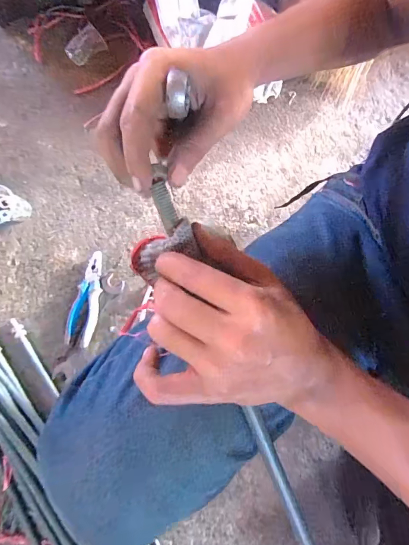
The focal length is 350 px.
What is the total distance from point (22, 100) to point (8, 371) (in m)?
0.591

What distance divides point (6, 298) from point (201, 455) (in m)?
0.614

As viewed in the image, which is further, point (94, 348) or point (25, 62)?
point (25, 62)

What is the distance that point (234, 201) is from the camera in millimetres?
754

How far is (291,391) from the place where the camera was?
24.9 centimetres

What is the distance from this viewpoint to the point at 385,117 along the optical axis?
781mm

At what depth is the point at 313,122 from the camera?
778mm

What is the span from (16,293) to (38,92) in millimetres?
471

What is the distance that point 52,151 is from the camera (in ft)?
2.605

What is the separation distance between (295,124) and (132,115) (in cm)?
69.3

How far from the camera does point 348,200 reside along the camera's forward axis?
40.0 centimetres

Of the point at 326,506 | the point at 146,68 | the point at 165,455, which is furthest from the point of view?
the point at 326,506

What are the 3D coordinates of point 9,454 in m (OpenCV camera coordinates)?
(-0.322, 0.293, 0.684)

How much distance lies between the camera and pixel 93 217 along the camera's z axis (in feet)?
2.493

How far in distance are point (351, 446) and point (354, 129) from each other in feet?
2.419

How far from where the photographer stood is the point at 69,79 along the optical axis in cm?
81.7

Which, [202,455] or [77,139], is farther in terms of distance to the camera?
[77,139]

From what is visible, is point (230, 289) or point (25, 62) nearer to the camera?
point (230, 289)

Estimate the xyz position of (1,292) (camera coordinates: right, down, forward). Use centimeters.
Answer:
(-39.4, 2.6, 74.5)

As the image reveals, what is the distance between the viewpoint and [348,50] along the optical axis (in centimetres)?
29.7

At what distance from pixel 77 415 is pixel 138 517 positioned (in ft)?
0.238

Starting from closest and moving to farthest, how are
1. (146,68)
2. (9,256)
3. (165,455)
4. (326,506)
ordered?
(146,68) → (165,455) → (326,506) → (9,256)

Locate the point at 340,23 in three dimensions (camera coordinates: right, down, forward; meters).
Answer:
(0.123, -0.227, 0.276)
